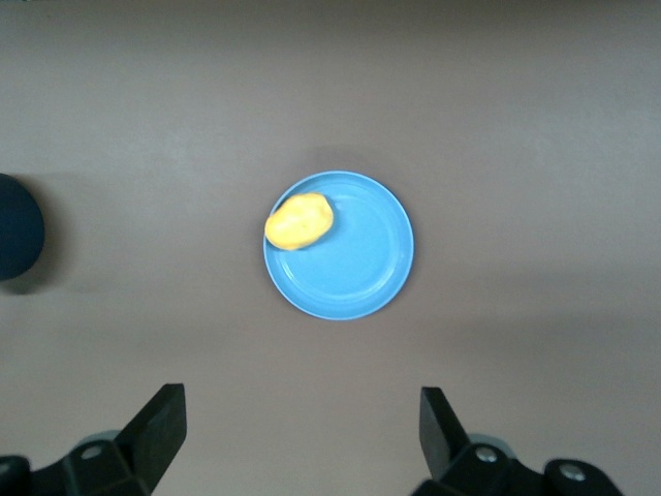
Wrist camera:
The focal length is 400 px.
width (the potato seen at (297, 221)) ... 9.0 cm.
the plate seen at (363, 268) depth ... 55.2 cm.
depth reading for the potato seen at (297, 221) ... 50.4 cm.
